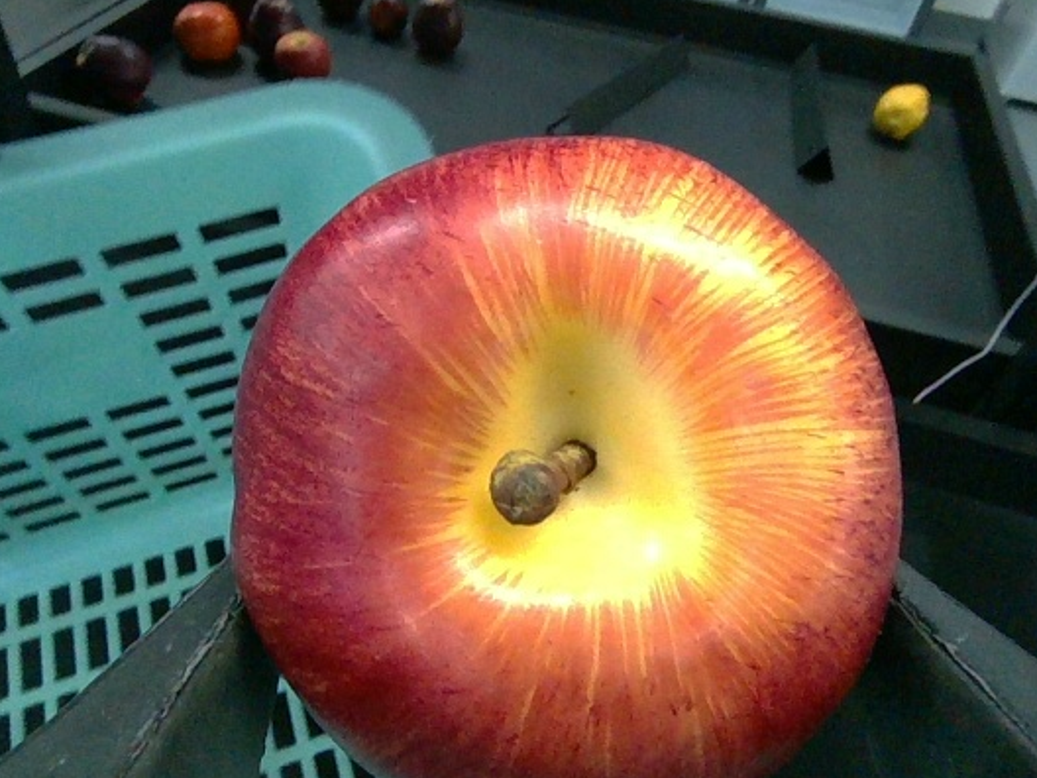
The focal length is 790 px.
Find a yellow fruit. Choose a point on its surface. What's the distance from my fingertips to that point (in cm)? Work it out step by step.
Where the fingertips would meet: pixel (558, 558), depth ≈ 10.0 cm
Yellow fruit: pixel (902, 109), depth ≈ 107.4 cm
Forward = object depth - fingertip depth = 107.4 - 10.0 = 97.4 cm
Right of the fingertips ≈ 55.3 cm
Down from the fingertips ≈ -40.2 cm
Total distance = √(forward² + right² + down²) = √(97.4² + 55.3² + (-40.2)²) = 119.0 cm
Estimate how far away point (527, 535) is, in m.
0.074
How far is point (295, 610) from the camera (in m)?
0.074
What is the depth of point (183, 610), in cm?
7.7
